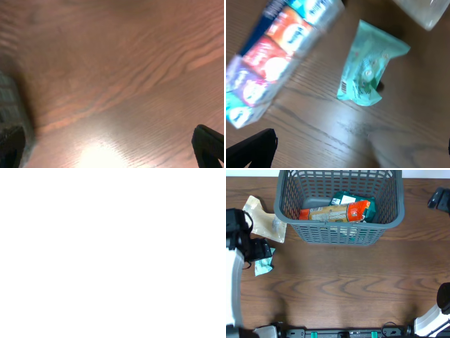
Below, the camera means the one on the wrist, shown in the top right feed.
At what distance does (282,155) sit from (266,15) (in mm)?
268

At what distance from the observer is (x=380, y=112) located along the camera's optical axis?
0.865ft

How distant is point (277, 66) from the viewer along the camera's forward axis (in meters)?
0.23

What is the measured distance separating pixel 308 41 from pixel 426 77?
0.20m

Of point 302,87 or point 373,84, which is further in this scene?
point 302,87

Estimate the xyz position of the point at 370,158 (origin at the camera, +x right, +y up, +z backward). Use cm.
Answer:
(6.2, -14.2, -28.4)

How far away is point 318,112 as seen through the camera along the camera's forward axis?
28.9 centimetres

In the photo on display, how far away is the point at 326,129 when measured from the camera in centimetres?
29.2

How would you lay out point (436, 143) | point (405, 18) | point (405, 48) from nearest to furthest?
point (405, 48)
point (405, 18)
point (436, 143)

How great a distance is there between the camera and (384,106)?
261mm

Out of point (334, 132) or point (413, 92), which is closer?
point (413, 92)

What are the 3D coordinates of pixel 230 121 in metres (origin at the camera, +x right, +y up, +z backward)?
(-0.179, -0.062, -0.265)

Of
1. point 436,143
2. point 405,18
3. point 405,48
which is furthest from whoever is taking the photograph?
point 436,143

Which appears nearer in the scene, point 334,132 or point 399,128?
point 399,128

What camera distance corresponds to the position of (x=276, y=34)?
219mm

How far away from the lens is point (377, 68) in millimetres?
231

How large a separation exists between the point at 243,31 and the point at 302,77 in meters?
0.14

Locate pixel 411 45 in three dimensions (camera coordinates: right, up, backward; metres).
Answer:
(0.118, 0.063, -0.235)

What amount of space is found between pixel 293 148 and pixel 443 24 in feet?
1.15

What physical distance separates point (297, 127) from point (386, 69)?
203 mm

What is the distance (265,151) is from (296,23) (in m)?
0.17

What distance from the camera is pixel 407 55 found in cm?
23.9

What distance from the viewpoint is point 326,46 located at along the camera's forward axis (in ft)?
0.86
